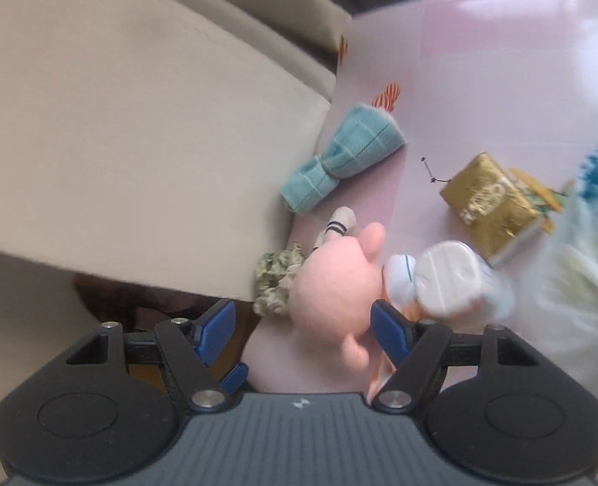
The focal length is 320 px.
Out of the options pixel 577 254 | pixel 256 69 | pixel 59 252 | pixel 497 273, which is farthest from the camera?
pixel 256 69

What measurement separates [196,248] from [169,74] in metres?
0.215

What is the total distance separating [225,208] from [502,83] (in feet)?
1.171

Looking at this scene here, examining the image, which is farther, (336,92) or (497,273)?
(336,92)

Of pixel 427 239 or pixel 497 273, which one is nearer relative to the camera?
pixel 497 273

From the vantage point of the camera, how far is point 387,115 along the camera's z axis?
311 millimetres

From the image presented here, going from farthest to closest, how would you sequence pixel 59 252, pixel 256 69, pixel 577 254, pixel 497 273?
1. pixel 256 69
2. pixel 59 252
3. pixel 497 273
4. pixel 577 254

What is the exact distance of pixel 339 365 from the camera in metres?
0.331

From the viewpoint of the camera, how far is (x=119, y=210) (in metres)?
0.314

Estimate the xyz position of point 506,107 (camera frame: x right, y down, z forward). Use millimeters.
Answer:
(200, -130, 238)

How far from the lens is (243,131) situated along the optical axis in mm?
385

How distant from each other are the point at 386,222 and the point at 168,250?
0.834 ft

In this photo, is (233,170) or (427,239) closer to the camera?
(427,239)

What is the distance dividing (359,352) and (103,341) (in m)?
0.246

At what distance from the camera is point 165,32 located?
0.285m

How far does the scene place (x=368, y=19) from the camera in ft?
1.346

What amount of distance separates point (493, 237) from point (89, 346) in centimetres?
23.6

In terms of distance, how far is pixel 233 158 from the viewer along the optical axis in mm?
386

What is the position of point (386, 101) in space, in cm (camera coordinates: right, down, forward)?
(10.9, -17.6, 35.8)

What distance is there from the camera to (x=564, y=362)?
118mm

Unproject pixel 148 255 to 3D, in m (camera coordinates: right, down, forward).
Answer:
(-0.179, 0.015, 0.348)

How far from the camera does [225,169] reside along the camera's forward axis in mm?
383

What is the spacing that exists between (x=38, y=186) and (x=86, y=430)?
325mm
